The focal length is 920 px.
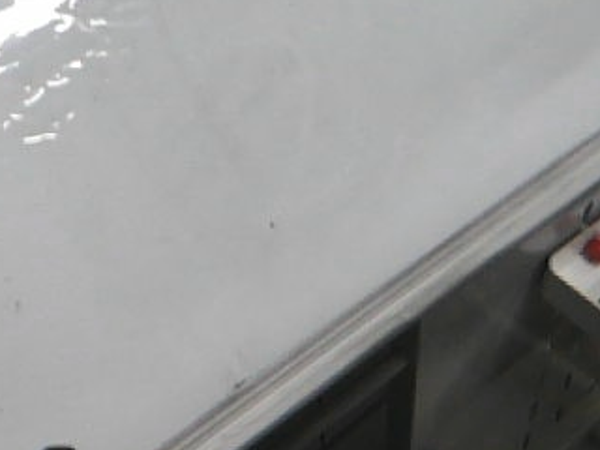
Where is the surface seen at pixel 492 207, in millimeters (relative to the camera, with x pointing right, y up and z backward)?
(78, 7, -384)

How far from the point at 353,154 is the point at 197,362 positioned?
9.6 centimetres

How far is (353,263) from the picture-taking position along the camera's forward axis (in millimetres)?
352

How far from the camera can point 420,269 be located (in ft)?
1.20

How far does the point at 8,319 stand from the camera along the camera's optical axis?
283mm

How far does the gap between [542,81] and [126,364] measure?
20.8 centimetres

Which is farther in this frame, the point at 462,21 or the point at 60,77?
the point at 462,21

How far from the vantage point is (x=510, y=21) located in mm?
378

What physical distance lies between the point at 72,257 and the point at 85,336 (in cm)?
2.7

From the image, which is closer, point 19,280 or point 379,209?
point 19,280

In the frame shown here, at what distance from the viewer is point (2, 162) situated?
27.8 cm

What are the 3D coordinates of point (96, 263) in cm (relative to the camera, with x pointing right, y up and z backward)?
(-6.6, -1.2, -29.7)

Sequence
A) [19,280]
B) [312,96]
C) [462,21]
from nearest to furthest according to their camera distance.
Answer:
1. [19,280]
2. [312,96]
3. [462,21]

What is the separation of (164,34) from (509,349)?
0.36 meters

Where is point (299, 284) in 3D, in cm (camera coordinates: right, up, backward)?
(0.0, -2.2, -34.0)

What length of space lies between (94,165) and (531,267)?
317mm

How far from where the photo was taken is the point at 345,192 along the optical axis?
34.6 cm

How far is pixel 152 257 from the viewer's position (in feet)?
1.01

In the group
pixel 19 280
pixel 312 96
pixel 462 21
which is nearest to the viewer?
pixel 19 280

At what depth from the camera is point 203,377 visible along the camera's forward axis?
32.3 centimetres

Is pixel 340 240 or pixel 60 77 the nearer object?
pixel 60 77

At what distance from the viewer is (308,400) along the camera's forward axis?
33.9cm

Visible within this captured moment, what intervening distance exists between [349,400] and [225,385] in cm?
15.4
